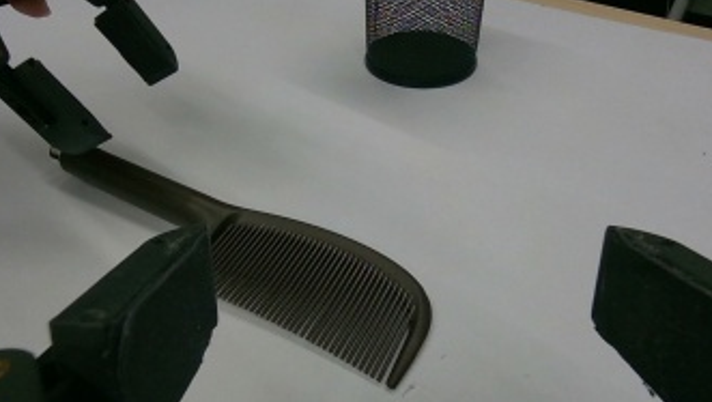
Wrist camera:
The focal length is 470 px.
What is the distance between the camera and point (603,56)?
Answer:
35.3 cm
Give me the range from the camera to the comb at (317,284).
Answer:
19.5 cm
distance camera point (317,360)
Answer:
17.6 cm
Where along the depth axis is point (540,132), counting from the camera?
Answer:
28.2 cm
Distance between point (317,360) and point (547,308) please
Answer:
9.6 cm
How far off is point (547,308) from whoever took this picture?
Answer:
19.0 cm
